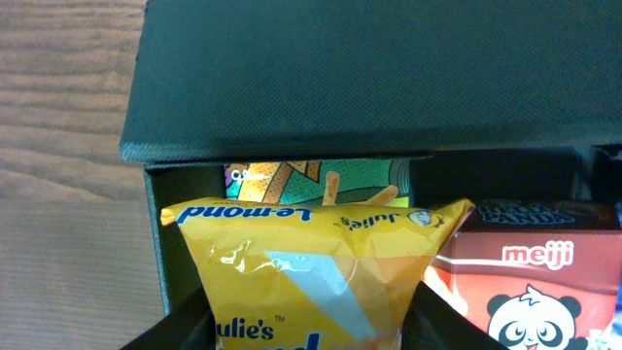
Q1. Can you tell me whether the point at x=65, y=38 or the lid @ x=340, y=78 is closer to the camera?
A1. The lid @ x=340, y=78.

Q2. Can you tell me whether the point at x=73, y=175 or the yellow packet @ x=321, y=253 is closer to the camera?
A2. The yellow packet @ x=321, y=253.

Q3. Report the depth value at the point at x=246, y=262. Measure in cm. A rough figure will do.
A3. 7cm.

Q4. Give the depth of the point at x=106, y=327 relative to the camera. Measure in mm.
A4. 195mm.

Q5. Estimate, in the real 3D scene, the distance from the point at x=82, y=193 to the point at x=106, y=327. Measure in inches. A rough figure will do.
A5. 3in.

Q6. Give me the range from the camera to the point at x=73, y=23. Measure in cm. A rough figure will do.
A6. 16cm.

